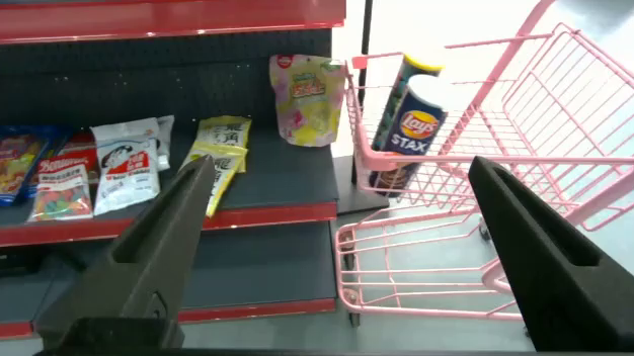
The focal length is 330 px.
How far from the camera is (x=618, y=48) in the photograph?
7.456ft

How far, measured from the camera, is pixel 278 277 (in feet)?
3.296

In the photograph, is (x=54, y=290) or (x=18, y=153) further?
(x=54, y=290)

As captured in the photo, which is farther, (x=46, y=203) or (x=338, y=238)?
(x=338, y=238)

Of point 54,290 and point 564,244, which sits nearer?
point 564,244

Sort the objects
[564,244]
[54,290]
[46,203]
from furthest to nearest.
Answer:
1. [54,290]
2. [46,203]
3. [564,244]

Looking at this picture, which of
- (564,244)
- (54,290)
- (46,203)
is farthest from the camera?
(54,290)

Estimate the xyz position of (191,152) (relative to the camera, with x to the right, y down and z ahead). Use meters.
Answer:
(-0.289, -0.059, 0.763)

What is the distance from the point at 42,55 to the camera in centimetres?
71.5

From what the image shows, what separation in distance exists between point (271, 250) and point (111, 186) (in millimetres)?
510

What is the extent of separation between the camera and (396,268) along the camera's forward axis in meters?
1.157

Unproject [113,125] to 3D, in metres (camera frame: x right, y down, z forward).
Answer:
(-0.471, -0.121, 0.763)

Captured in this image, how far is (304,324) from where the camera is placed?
3.366 feet

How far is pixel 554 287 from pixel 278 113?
2.489ft

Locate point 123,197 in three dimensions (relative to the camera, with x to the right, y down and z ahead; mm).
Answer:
(-408, 42, 692)

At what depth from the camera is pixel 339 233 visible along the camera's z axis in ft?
3.620

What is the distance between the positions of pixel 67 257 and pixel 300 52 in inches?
38.42

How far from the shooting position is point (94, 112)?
2.713ft

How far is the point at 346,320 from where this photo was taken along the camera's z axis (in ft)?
3.404

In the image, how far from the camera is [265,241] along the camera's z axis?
1077 millimetres

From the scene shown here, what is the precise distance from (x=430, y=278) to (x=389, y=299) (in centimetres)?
18.0

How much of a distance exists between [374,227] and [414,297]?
10.39 inches

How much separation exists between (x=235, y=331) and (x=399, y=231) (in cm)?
65.8
